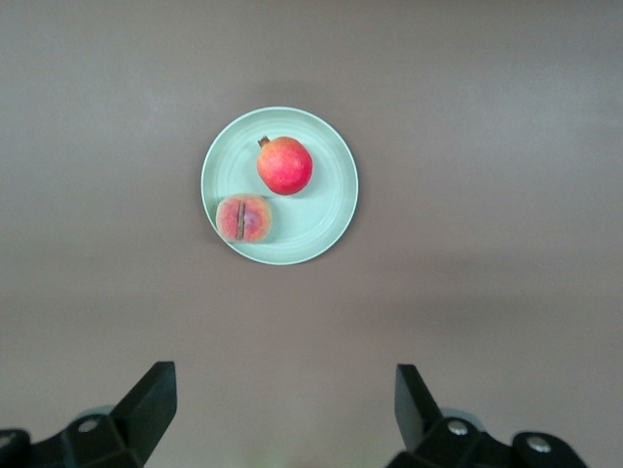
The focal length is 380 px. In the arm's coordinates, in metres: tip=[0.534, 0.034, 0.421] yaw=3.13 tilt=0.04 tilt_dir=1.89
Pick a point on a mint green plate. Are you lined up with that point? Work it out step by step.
Mint green plate: pixel (312, 218)
Going straight down, the gripper lands at: (300, 232)
Offset right in the picture ≈ 0.020 m
Offset up in the picture ≈ 0.021 m
Picture right, in the arm's axes = (cos(yaw), sin(yaw)) = (cos(3.13), sin(3.13)) = (-1.000, 0.012)
Picture up, in the arm's axes = (-sin(yaw), cos(yaw)) = (-0.012, -1.000)
Move = offset right × picture right + offset up × picture up = 0.020 × (-1.000, 0.012) + 0.021 × (-0.012, -1.000) = (-0.020, -0.021) m
Goal = tip + move = (0.534, 0.034) + (-0.020, -0.021) = (0.514, 0.013) m
Length of the move = √((-0.020)² + (-0.021)²) = 0.029 m
Lined up (within 0.02 m)? 0.029 ≥ 0.02, so no
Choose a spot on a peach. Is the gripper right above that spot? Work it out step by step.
Peach: pixel (243, 214)
Going straight down, the gripper lands at: (300, 232)
Offset right in the picture ≈ -0.074 m
Offset up in the picture ≈ 0.034 m
Picture right, in the arm's axes = (cos(yaw), sin(yaw)) = (cos(3.13), sin(3.13)) = (-1.000, 0.012)
Picture up, in the arm's axes = (-sin(yaw), cos(yaw)) = (-0.012, -1.000)
Move = offset right × picture right + offset up × picture up = -0.074 × (-1.000, 0.012) + 0.034 × (-0.012, -1.000) = (0.074, -0.035) m
Goal = tip + move = (0.534, 0.034) + (0.074, -0.035) = (0.608, -0.001) m
Length of the move = √(0.074² + (-0.035)²) = 0.082 m
Lined up (within 0.02 m)? 0.082 ≥ 0.02, so no
